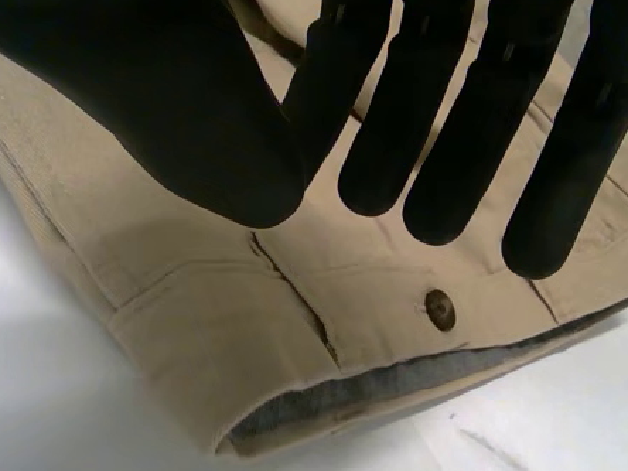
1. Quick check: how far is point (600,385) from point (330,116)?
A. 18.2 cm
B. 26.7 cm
B
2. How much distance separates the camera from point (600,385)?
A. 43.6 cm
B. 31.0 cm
B
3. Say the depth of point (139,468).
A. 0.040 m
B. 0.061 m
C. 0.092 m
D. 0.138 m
D
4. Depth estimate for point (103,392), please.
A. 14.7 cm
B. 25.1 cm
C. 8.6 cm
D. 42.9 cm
A
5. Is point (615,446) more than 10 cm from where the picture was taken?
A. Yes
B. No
A
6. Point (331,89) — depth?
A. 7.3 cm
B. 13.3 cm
B
